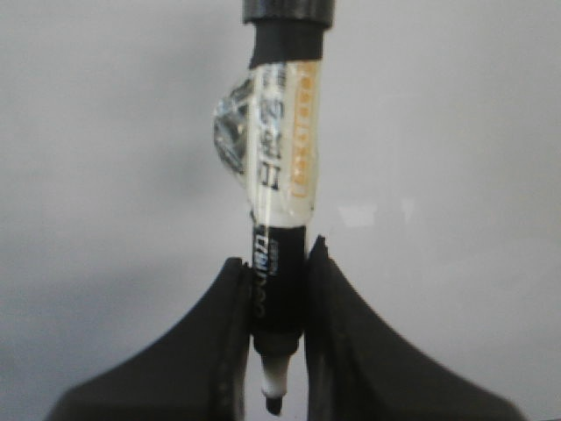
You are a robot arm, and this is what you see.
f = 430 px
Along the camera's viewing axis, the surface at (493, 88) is 8.3 inches out.
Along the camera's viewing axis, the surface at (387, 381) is 2.5 inches out.
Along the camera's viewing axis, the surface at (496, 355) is 11.9 inches out.
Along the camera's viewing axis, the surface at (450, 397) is 2.4 inches out.
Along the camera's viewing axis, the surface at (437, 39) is 7.7 inches out.
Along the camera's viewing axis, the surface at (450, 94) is 8.2 inches out.
